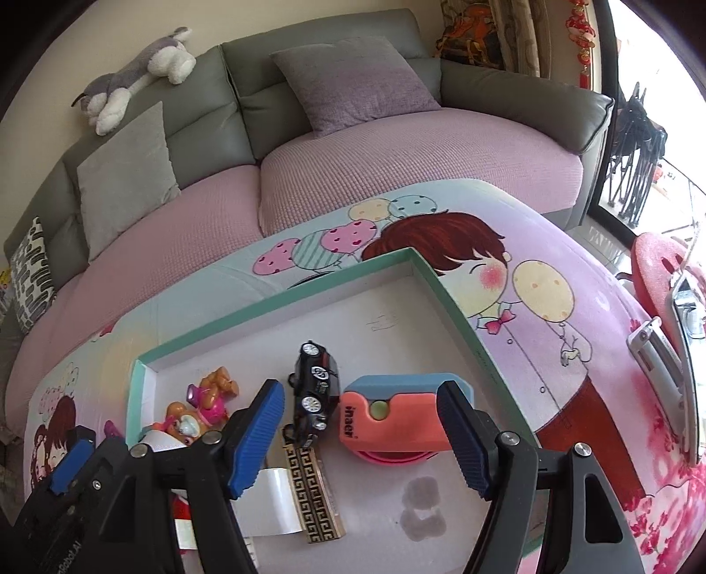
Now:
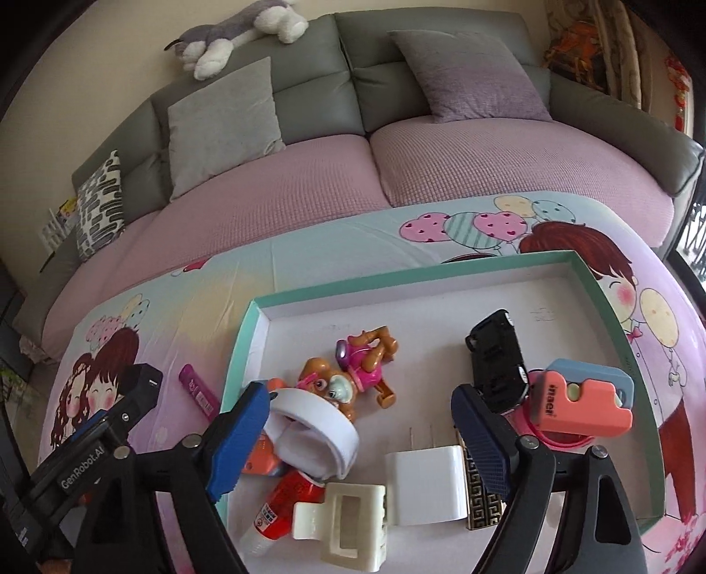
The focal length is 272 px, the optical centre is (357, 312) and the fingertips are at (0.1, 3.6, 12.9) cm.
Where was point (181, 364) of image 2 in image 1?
[104, 421]
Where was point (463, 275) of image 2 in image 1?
[296, 301]
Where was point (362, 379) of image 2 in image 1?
[205, 415]
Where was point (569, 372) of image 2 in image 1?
[374, 390]
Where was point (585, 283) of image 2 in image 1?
[428, 279]
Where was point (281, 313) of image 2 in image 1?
[163, 365]
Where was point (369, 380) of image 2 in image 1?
[212, 415]
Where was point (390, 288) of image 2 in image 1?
[236, 327]
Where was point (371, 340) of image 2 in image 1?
[212, 380]
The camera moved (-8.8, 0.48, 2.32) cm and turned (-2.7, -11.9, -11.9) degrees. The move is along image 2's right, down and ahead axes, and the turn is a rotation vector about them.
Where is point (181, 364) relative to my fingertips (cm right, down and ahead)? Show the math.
Match in image 1: (104, 421)
Lens distortion: too large to triangulate
Depth by eye: about 23.7 cm
Right of the camera: about -18.4 cm
Down from the camera: about 5.5 cm
Offset = (right, down, depth) - fingertips = (-18.4, 5.5, 23.7) - (0.1, 3.6, 12.9) = (-18.5, 1.9, 10.8) cm
Would closing now pinch that exact spot? no
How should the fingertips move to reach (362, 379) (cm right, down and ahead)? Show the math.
Match in image 1: (205, 415)
Lens distortion: too large to triangulate
Depth by eye: about 16.3 cm
Right of the camera = (x - centre x) * depth / focal length = (362 - 357) * 16.3 / 272 = 0.3 cm
Down from the camera = (y - centre y) * depth / focal length = (379 - 312) * 16.3 / 272 = 4.0 cm
Offset = (right, down, depth) - fingertips = (0.3, 4.0, 16.3) - (0.1, 3.6, 12.9) = (0.2, 0.4, 3.4) cm
Would closing now pinch that exact spot? no
